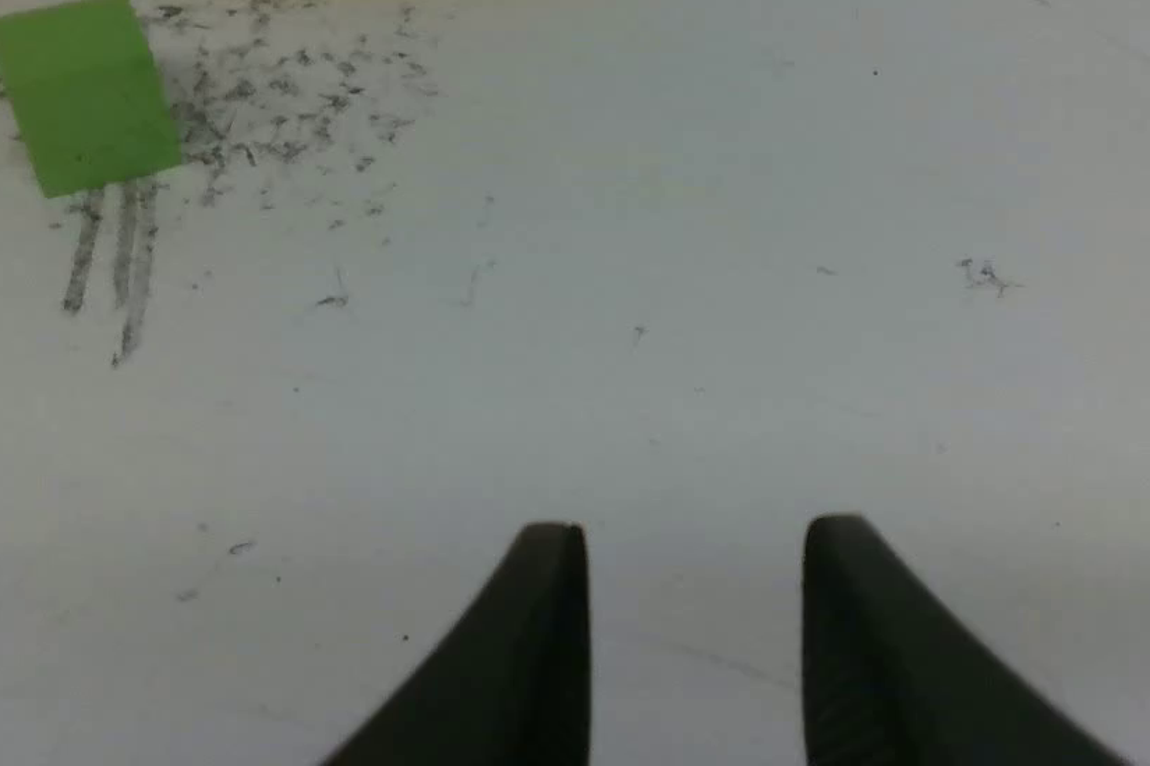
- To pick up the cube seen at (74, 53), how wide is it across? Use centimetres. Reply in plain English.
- Measured across, the cube seen at (74, 53) comes to 3 centimetres.
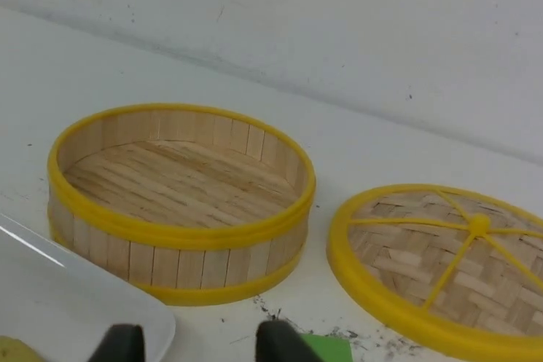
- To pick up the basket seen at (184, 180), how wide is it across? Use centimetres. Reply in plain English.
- Measured across, the basket seen at (184, 180) comes to 21 centimetres.
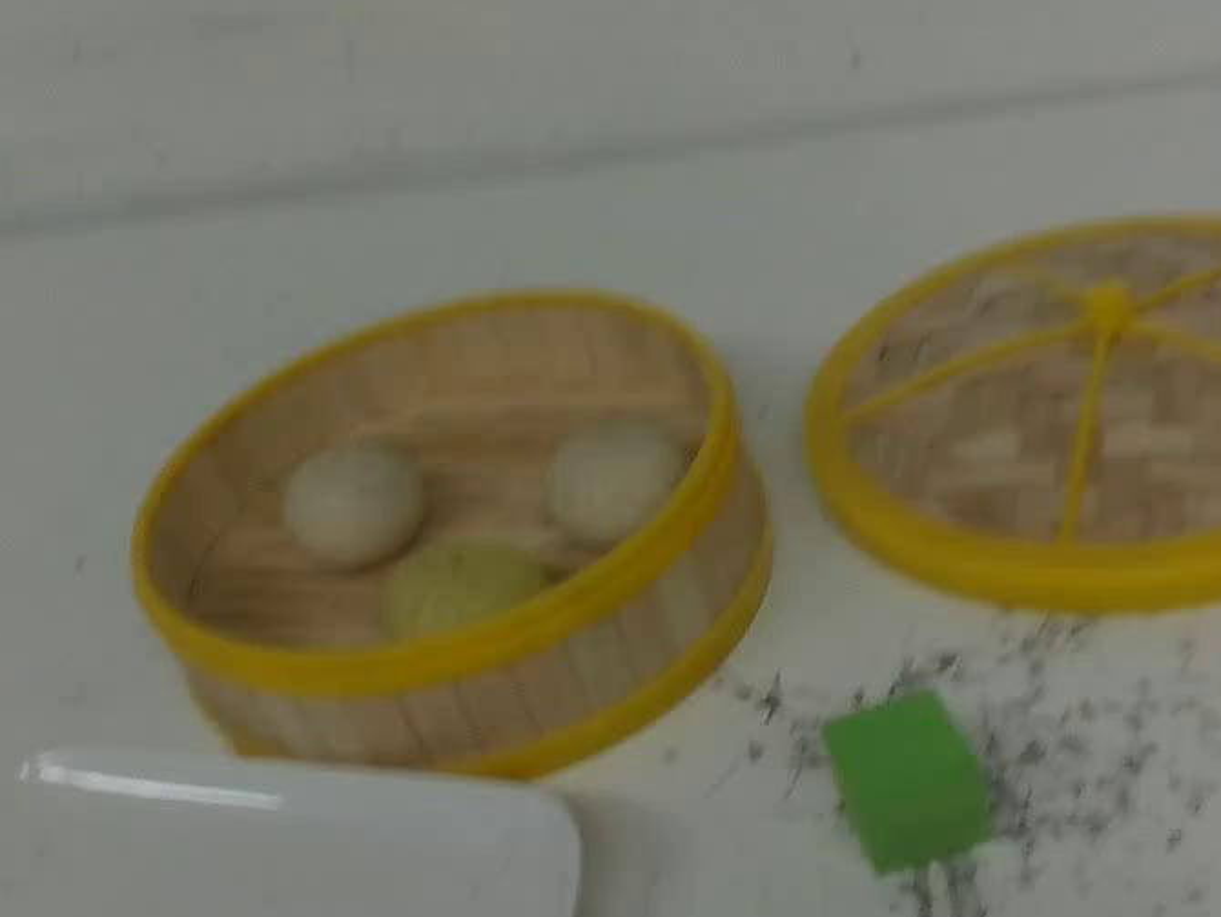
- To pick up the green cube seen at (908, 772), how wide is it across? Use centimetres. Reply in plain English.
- Measured across, the green cube seen at (908, 772) comes to 4 centimetres.
